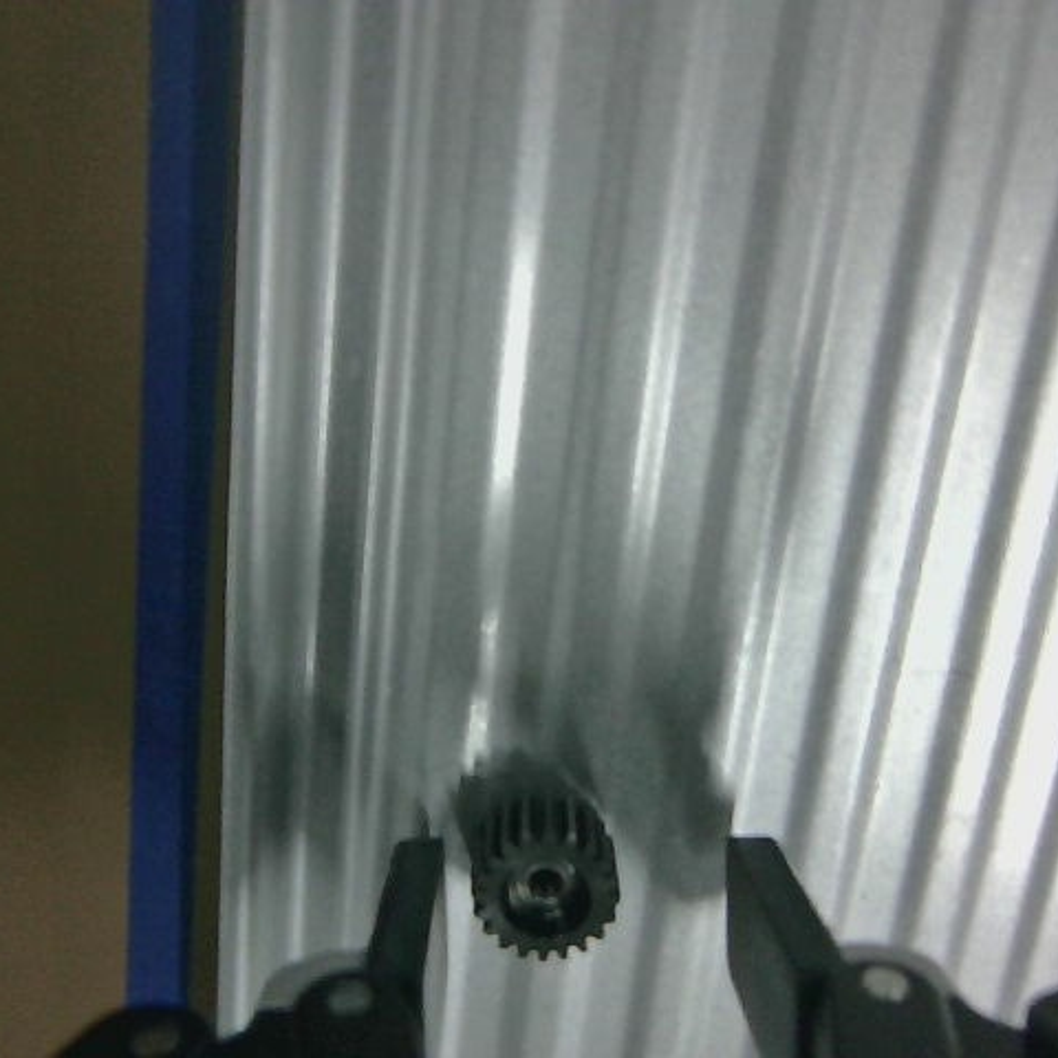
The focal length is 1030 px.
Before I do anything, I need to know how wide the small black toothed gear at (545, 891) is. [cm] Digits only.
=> 2
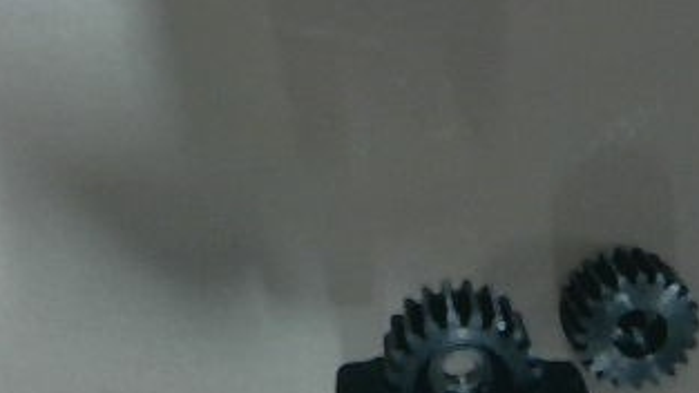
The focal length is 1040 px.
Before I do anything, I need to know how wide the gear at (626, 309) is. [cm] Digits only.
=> 2
